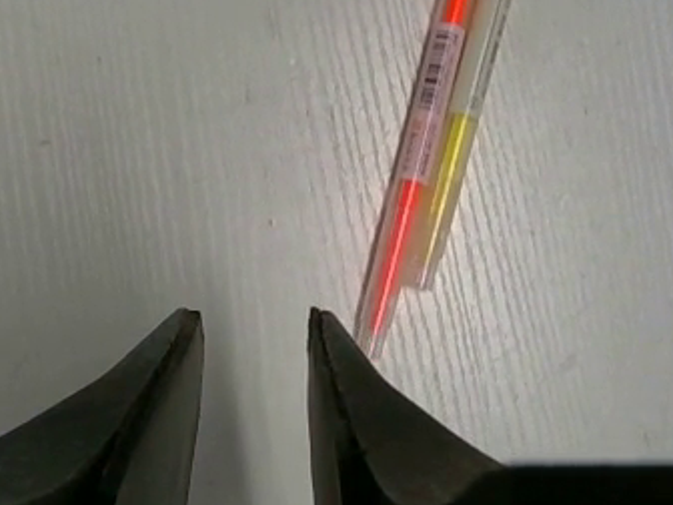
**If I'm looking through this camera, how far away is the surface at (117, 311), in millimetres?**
231 millimetres

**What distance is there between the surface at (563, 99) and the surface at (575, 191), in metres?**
0.03 metres

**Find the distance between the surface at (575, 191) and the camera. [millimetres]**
244 millimetres

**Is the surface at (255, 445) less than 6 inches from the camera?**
no

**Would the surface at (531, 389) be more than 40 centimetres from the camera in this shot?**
no

